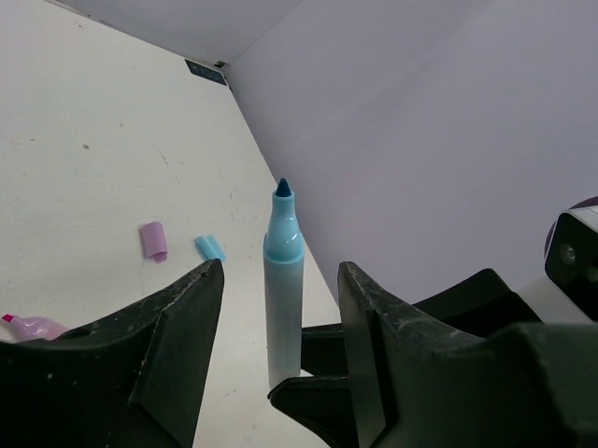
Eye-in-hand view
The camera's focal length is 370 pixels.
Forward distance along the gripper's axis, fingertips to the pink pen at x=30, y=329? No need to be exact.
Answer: About 4 centimeters.
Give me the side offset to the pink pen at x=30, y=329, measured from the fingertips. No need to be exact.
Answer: Left by 20 centimeters.
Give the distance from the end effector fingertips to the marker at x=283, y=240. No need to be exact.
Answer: About 3 centimeters.
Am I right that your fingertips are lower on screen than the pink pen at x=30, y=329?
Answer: No.
